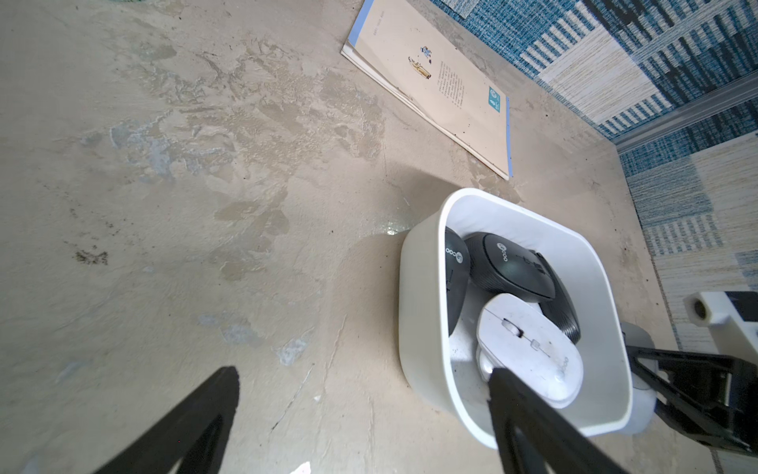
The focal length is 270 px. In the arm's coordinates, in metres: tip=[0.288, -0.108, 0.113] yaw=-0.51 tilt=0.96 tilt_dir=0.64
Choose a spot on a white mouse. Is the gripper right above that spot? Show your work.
White mouse: at (525, 344)
Spot straight below the gripper: (293, 364)
Gap right in the image ≈ 0.174 m
Gap up in the image ≈ 0.010 m
Image right, in the arm's axes = (cos(yaw), sin(yaw)) = (cos(-0.51), sin(-0.51)) = (0.873, -0.488)
Image up, in the arm's axes = (-sin(yaw), cos(yaw)) = (0.488, 0.873)
Move = gap right · image right + gap up · image up = 0.174 · (0.873, -0.488) + 0.010 · (0.488, 0.873) = (0.157, -0.076) m
Target = tip + move = (0.288, -0.108) + (0.157, -0.076) = (0.445, -0.184) m
Length of the move = √(0.157² + (-0.076)²) = 0.174 m
Lined up (within 0.02 m)? 0.174 ≥ 0.02, so no
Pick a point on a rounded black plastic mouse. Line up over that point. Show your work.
Rounded black plastic mouse: at (506, 269)
Spot straight below the gripper: (293, 364)
Gap right in the image ≈ 0.171 m
Gap up in the image ≈ 0.068 m
Image right, in the arm's axes = (cos(yaw), sin(yaw)) = (cos(-0.51), sin(-0.51)) = (0.873, -0.488)
Image up, in the arm's axes = (-sin(yaw), cos(yaw)) = (0.488, 0.873)
Move = gap right · image right + gap up · image up = 0.171 · (0.873, -0.488) + 0.068 · (0.488, 0.873) = (0.182, -0.024) m
Target = tip + move = (0.288, -0.108) + (0.182, -0.024) = (0.470, -0.132) m
Length of the move = √(0.182² + (-0.024)²) = 0.184 m
Lined up before moving (within 0.02 m)? 0.184 ≥ 0.02, so no
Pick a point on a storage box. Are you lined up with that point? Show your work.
Storage box: at (438, 359)
Spot straight below the gripper: (293, 364)
Gap right in the image ≈ 0.069 m
Gap up in the image ≈ 0.003 m
Image right, in the arm's axes = (cos(yaw), sin(yaw)) = (cos(-0.51), sin(-0.51)) = (0.873, -0.488)
Image up, in the arm's axes = (-sin(yaw), cos(yaw)) = (0.488, 0.873)
Move = gap right · image right + gap up · image up = 0.069 · (0.873, -0.488) + 0.003 · (0.488, 0.873) = (0.062, -0.031) m
Target = tip + move = (0.288, -0.108) + (0.062, -0.031) = (0.350, -0.139) m
Length of the move = √(0.062² + (-0.031)²) = 0.069 m
Lined up (within 0.02 m)? 0.069 ≥ 0.02, so no
